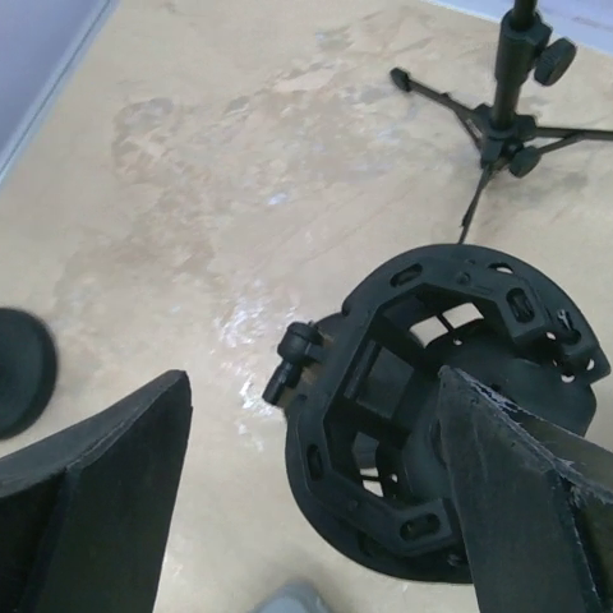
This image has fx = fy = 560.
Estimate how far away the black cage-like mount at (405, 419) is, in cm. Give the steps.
Actual span ~ 10.2 cm
Edge pixels: (319, 531), (526, 264)
Span in the image = sqrt((526 - 319)**2 + (531 - 264)**2) = 338 px
Distance = focal length * actual span / span in the image = 560 * 10.2 / 338 = 16.9 cm
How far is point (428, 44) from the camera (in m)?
0.45
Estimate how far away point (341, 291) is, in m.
0.41
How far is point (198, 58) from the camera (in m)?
0.49
